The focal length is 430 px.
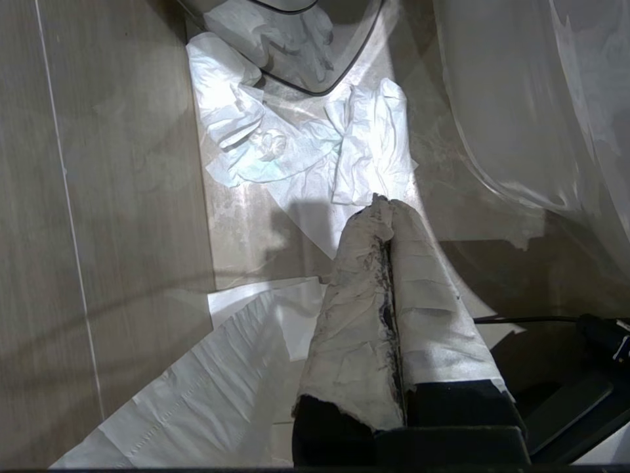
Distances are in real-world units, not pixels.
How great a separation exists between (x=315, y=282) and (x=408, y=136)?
9.37 inches

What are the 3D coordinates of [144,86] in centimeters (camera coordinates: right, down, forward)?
(-17.4, -15.4, 45.4)

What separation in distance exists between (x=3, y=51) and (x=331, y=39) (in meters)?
0.376

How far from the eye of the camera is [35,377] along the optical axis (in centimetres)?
28.2

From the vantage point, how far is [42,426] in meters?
0.284

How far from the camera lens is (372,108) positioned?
54.5cm

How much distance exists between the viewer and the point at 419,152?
1.886 feet

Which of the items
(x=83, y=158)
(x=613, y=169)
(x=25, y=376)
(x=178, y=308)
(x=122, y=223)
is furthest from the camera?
(x=178, y=308)

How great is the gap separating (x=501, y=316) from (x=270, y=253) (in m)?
0.335

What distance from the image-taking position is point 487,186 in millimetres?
573

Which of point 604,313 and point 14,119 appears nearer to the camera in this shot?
point 14,119

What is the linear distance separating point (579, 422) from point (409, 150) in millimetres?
367

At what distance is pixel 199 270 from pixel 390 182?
276 millimetres

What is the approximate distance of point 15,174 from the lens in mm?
277

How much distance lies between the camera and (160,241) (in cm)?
46.7

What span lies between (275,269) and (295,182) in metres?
0.125

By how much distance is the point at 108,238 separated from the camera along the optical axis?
373mm

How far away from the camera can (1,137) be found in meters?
0.269

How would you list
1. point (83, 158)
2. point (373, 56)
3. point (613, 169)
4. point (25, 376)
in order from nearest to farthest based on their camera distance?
1. point (613, 169)
2. point (25, 376)
3. point (83, 158)
4. point (373, 56)

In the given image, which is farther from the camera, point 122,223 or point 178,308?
point 178,308

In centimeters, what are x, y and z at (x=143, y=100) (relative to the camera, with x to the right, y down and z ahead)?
(-17.4, -13.8, 45.2)

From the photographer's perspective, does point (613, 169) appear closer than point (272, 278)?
Yes

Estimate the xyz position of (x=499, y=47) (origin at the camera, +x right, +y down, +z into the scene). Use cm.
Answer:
(21.4, -21.8, 48.7)
